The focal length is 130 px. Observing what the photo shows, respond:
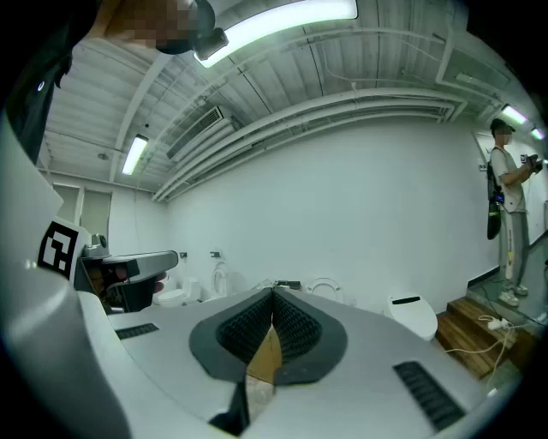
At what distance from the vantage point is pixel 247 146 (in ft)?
5.920

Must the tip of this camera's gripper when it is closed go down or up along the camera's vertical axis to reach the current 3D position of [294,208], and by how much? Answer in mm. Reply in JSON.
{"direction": "up", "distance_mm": 180}

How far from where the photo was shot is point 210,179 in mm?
2339

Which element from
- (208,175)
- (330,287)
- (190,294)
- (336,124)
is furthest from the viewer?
(208,175)

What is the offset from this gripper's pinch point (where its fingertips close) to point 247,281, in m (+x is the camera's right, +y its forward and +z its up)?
(-0.377, 1.586, -0.825)

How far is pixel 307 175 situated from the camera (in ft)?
5.058

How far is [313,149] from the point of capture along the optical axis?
1549mm

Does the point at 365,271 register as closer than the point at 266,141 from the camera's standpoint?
Yes

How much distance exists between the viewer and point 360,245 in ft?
3.928

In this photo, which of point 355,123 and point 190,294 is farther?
point 190,294

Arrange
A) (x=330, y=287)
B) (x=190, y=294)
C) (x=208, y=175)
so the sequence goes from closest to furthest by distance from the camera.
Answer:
(x=330, y=287) → (x=190, y=294) → (x=208, y=175)

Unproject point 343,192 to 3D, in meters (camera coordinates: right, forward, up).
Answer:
(0.784, 1.340, 0.302)

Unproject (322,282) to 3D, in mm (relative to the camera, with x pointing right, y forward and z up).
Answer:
(450, 1100, -593)

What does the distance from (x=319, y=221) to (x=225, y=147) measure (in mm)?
1673

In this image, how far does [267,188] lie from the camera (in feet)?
5.753

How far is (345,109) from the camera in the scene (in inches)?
42.61

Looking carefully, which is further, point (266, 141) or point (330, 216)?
point (266, 141)

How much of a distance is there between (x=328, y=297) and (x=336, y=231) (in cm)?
68.0

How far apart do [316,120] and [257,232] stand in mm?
1719

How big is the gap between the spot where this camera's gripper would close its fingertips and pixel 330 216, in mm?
1416

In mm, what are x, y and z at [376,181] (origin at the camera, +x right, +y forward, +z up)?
(1143, 1197, 425)

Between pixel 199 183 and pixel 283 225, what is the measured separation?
198.6 centimetres

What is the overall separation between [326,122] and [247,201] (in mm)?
1527

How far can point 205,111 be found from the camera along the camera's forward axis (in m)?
1.285

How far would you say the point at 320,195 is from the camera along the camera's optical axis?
1447 mm

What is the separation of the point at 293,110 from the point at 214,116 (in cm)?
92.6

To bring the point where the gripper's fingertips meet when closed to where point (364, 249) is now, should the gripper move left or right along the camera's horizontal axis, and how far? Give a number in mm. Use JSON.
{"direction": "right", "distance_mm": 950}
